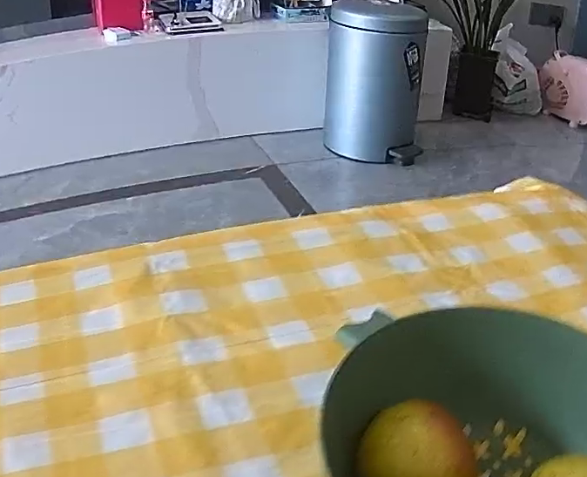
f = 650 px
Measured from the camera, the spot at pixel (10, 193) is 1.51 metres away.
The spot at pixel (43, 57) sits 1.49 metres from the camera.
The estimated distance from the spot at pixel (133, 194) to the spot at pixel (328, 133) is 0.55 metres.
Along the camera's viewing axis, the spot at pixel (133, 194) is 1.51 metres out.
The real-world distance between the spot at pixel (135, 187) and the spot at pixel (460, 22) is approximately 1.18 metres.
